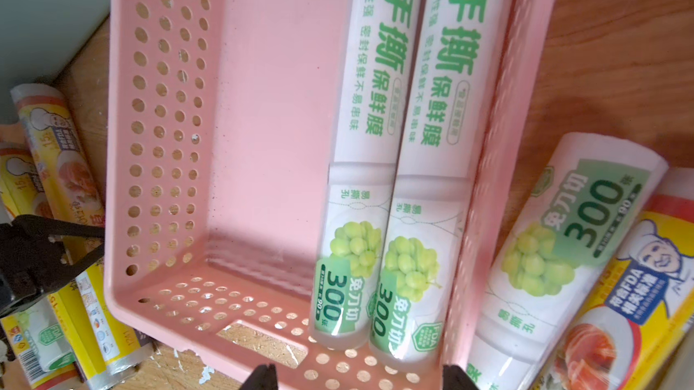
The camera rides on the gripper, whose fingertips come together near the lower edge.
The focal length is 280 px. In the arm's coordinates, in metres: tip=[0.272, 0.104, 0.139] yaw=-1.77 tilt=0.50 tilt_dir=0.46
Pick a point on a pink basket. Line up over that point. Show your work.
Pink basket: at (226, 59)
Spot straight below the gripper: (406, 305)
Gap right in the picture ~ -0.174 m
Gap up in the picture ~ 0.177 m
Picture right, in the arm's axes = (cos(yaw), sin(yaw)) = (cos(-1.77), sin(-1.77)) = (-0.198, -0.980)
Picture up, in the arm's axes = (-sin(yaw), cos(yaw)) = (0.980, -0.198)
Move = gap right * picture right + gap up * picture up = -0.174 * (-0.198, -0.980) + 0.177 * (0.980, -0.198) = (0.208, 0.135) m
Target = tip + move = (0.272, 0.104) + (0.208, 0.135) = (0.480, 0.239) m
Distance to move = sqrt(0.208**2 + 0.135**2) = 0.248 m
Lined up before the move (within 0.02 m)? 0.248 >= 0.02, so no
